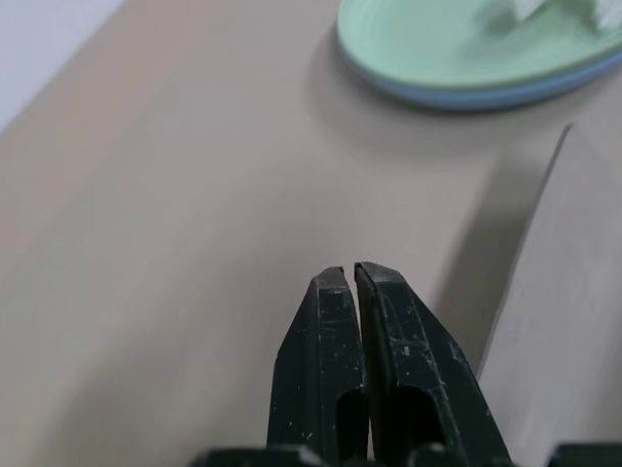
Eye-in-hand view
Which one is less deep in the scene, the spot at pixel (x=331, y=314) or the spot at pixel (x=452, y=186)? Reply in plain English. The spot at pixel (x=331, y=314).
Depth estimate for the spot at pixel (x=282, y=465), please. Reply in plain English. The spot at pixel (x=282, y=465) sits about 5.3 centimeters away.
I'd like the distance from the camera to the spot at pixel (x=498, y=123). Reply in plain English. Roughly 21.2 centimeters from the viewpoint.
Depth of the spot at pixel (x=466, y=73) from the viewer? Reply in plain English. It's about 22.7 centimeters away.
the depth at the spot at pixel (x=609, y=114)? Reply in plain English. That's 19.2 centimeters.
